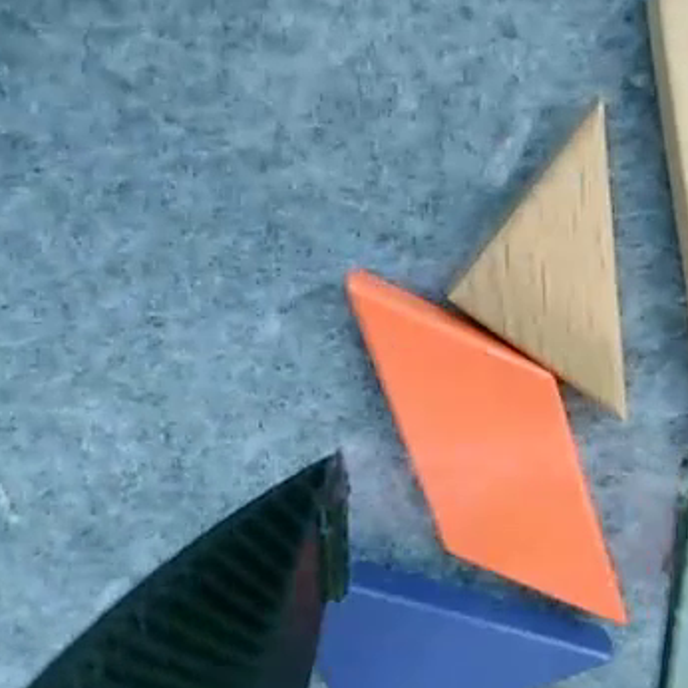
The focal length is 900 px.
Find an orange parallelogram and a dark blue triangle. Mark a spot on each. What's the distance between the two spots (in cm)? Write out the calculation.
Orange parallelogram: pixel (492, 448), depth ≈ 13.9 cm
Dark blue triangle: pixel (442, 653), depth ≈ 15.3 cm
Difference across the image ≈ 3.7 cm
Depth difference = 15.3 - 13.9 = 1.4 cm
Total distance = √(difference across the image² + depth difference²) = √(3.7² + 1.4²) = 4.0 cm
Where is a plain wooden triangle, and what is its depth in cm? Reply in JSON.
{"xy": [555, 269], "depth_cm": 12.8}
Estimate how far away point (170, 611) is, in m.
0.096
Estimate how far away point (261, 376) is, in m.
0.146
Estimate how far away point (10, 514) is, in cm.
15.7
